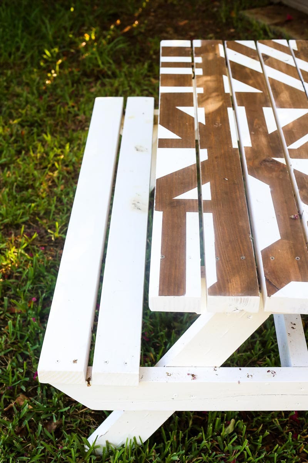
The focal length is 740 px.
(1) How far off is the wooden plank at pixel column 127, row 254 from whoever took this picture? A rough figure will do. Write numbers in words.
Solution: two hundred thirty-six centimetres
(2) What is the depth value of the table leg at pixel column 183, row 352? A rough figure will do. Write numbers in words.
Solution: two hundred sixteen centimetres
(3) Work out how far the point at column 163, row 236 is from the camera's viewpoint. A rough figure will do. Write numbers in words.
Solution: two hundred ten centimetres
